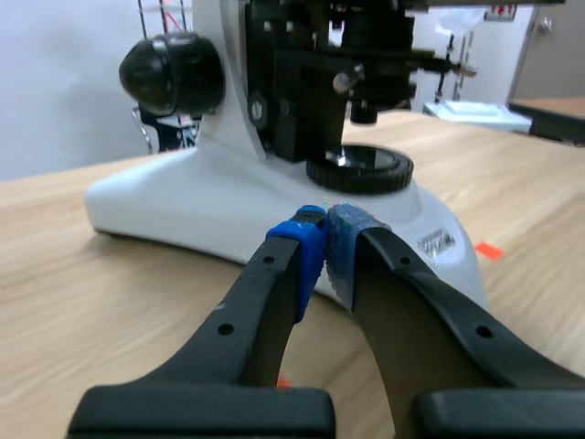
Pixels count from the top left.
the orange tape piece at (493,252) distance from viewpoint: 29 cm
